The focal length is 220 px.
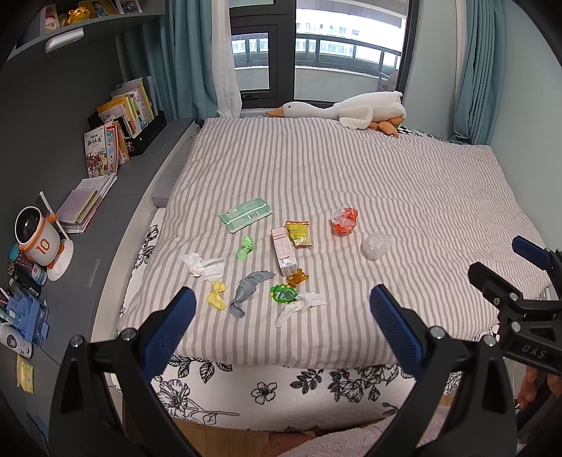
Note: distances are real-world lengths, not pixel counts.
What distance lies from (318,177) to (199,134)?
0.580m

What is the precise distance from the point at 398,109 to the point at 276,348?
1262 millimetres

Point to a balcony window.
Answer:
(347, 46)

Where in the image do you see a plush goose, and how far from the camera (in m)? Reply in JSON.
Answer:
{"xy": [344, 110], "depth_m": 1.005}

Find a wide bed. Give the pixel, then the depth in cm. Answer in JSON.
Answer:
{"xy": [351, 183], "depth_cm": 76.8}

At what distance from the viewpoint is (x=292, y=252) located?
50.2 centimetres

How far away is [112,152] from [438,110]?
1.941 metres

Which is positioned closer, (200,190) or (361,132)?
(200,190)

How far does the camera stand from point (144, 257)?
59.1cm

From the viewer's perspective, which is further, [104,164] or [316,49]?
[316,49]

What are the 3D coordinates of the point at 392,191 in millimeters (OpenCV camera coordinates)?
(426, -141, 747)

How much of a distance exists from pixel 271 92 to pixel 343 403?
1504mm

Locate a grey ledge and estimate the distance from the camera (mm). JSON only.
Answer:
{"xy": [116, 196], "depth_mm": 635}

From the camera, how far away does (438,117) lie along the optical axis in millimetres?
1104

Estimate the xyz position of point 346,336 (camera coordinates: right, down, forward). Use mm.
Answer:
(139, 234, 412)

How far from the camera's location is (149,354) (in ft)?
0.207

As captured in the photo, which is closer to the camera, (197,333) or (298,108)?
(197,333)

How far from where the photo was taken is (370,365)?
41.0 cm

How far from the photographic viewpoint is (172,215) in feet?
2.061

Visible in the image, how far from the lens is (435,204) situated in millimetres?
709

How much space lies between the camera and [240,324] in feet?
1.377

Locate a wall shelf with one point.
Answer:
(88, 24)

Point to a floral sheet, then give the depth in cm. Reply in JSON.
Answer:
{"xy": [281, 386], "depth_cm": 38.3}
